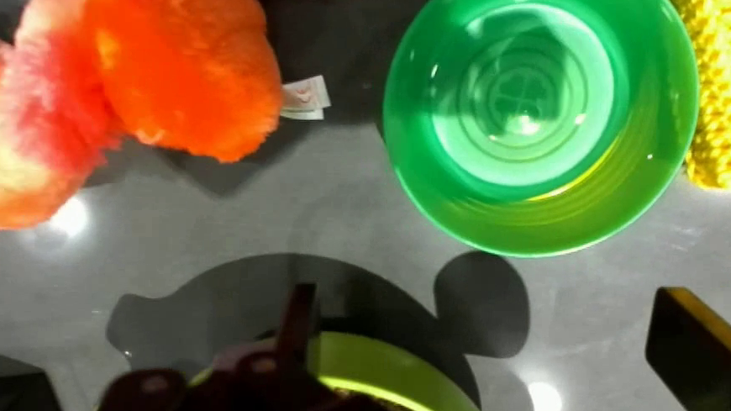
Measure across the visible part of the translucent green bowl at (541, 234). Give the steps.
Real span ~ 12.1 cm
Opposite edges: (392, 165), (688, 38)
Span in the image = sqrt((688 - 392)**2 + (165 - 38)**2) = 322 px
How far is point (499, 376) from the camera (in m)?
0.34
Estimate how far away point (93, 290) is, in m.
0.34
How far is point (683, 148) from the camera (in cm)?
24.4
